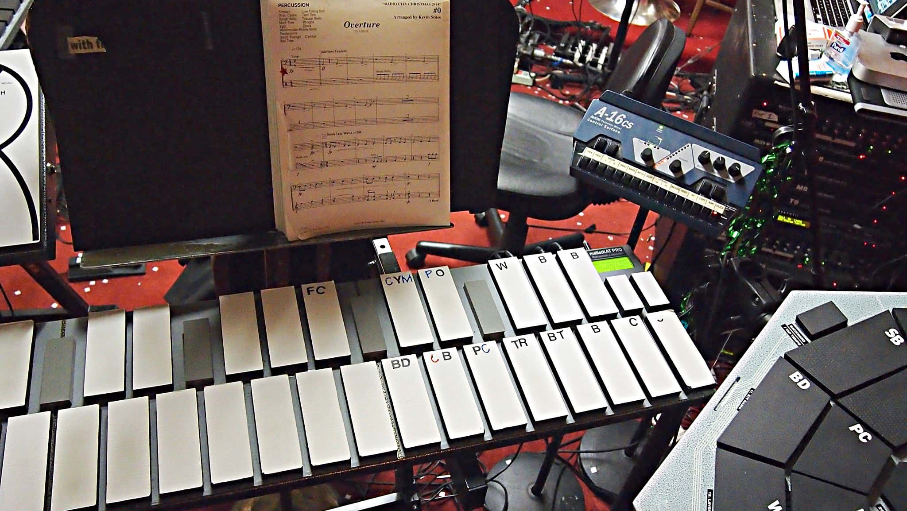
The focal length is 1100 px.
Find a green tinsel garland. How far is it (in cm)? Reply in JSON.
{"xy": [759, 204], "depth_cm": 264.6}
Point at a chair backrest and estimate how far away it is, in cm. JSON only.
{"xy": [649, 63], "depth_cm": 260.4}
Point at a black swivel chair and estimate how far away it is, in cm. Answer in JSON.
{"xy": [553, 152], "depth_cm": 287.9}
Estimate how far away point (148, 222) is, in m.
2.071
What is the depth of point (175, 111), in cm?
199.2
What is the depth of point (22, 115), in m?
2.281
